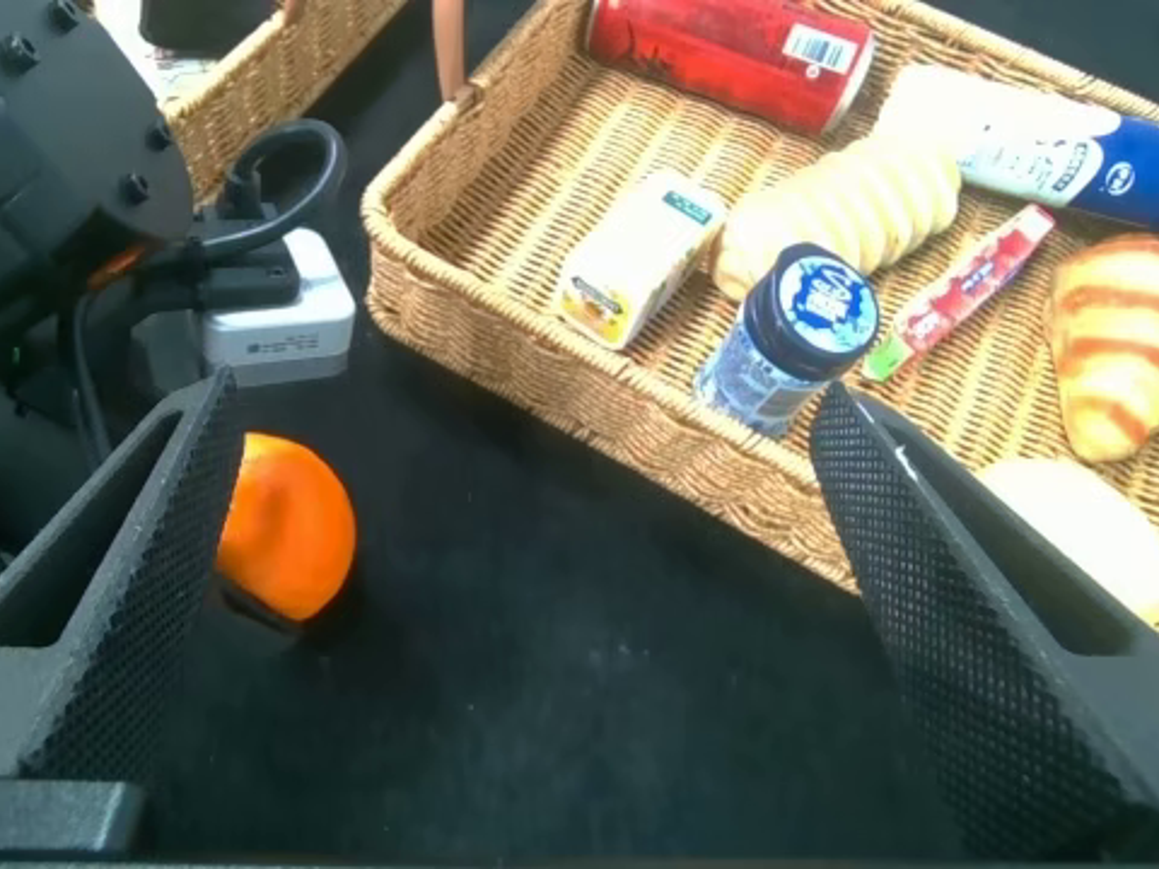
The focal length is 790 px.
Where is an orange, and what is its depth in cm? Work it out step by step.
Pixel: (288, 534)
Edge pixels: (272, 606), (311, 451)
Span in the image = sqrt((311 - 272)^2 + (606 - 451)^2) = 160 px
Physical span: about 5.8 cm
Depth = focal length * physical span / span in the image = 790 * 5.8 / 160 = 28.6 cm
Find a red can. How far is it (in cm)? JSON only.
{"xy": [766, 56], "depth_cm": 41.3}
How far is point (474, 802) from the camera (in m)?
0.296
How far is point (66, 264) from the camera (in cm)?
15.8
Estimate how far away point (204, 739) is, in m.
0.298
